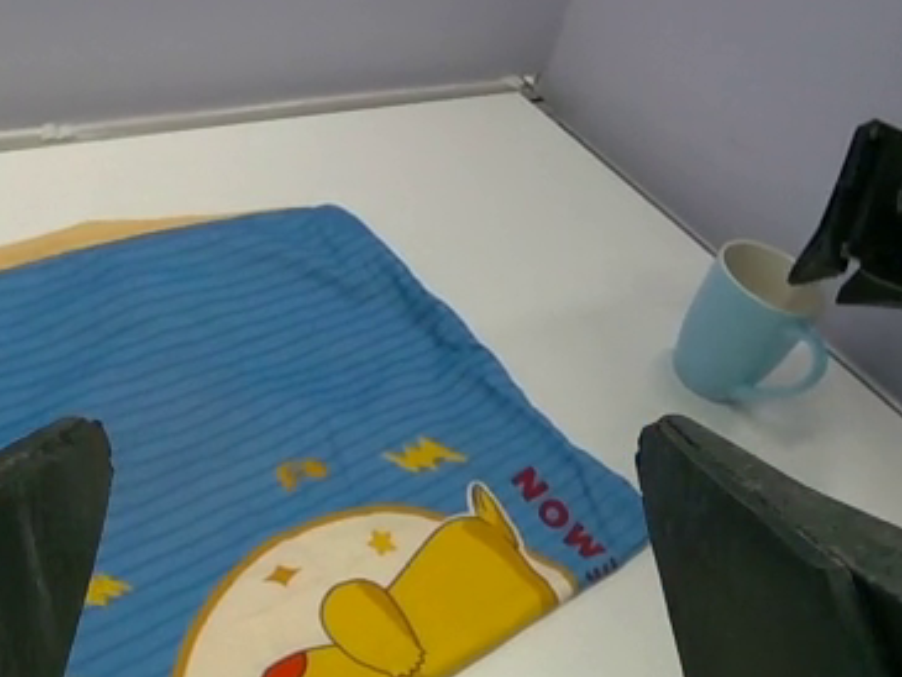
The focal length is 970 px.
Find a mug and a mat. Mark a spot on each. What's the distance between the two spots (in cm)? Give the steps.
Mug: pixel (740, 327), depth ≈ 67.7 cm
Mat: pixel (109, 384), depth ≈ 56.7 cm
Gap in the image plane ≈ 40.9 cm
Depth gap = 67.7 − 56.7 = 11.0 cm
Total distance = √(gap in the image plane² + depth gap²) = √(40.9² + 11.0²) = 42.4 cm
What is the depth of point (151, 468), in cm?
53.5
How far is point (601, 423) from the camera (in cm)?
67.3
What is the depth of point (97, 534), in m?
0.147
